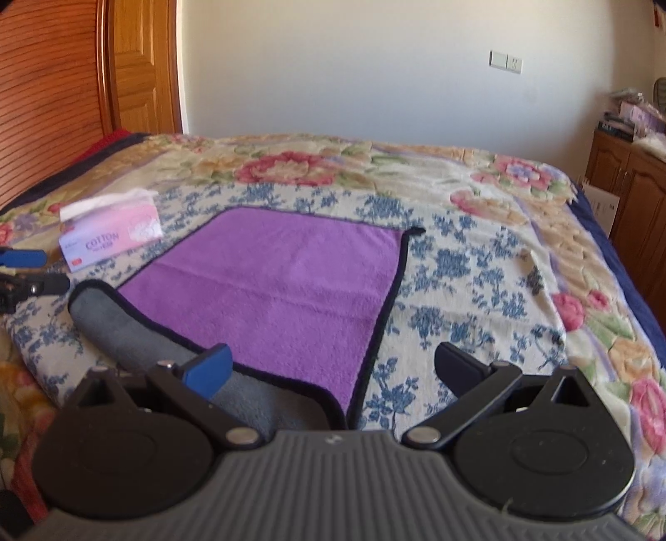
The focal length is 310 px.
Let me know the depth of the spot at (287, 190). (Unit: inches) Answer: around 21.2 in
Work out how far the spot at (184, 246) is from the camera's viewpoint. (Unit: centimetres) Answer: around 37.1 cm
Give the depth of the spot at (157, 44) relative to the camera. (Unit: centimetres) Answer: around 126.3 cm
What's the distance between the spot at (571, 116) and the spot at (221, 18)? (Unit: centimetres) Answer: around 208.1 cm
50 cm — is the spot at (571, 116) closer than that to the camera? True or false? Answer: false
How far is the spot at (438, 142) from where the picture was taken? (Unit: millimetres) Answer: around 1478 mm
